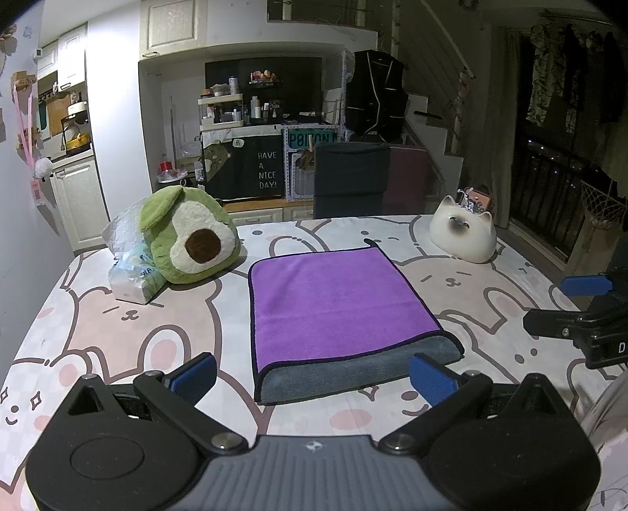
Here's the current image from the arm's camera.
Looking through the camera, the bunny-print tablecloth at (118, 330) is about 425 mm away.
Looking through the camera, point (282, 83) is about 1908 mm away.
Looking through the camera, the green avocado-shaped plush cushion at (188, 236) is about 497 mm away.
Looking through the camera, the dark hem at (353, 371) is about 366 mm away.
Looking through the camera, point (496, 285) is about 549 mm away.
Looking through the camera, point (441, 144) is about 2130 mm away.
